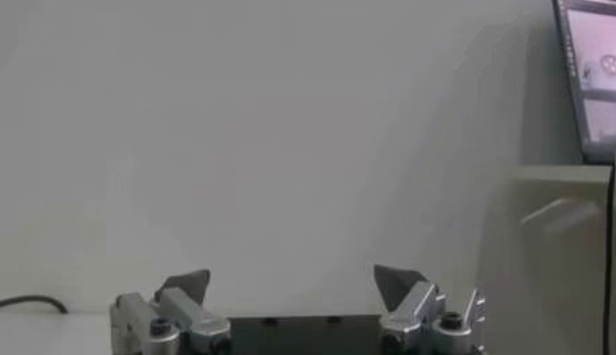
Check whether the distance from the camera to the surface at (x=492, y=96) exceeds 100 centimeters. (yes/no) No.
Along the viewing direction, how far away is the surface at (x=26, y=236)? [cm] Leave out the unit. 53.5
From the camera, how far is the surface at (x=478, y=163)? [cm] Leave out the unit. 66.6
